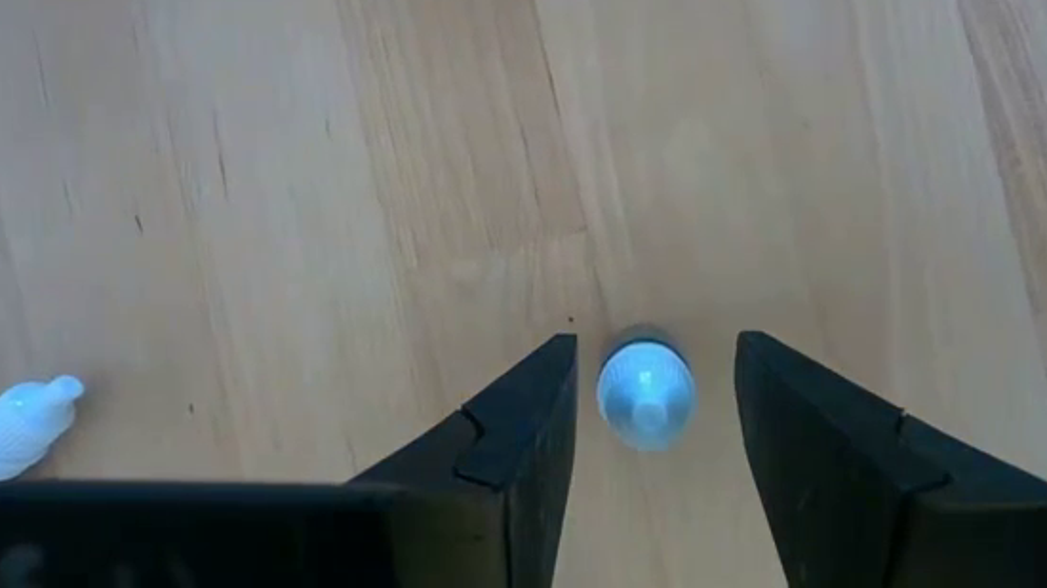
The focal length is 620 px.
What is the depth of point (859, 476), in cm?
6.2
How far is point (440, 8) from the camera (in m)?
0.146
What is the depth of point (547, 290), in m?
0.144
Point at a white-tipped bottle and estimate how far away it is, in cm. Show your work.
Pixel: (19, 423)
Opposite edges: (5, 393), (39, 458)
Size in the image = √((39 - 5)² + (458 - 393)²) = 73 px
Real size ≈ 1.7 cm
Depth = focal length · real size / size in the image = 620 · 1.7 / 73 = 14.4 cm
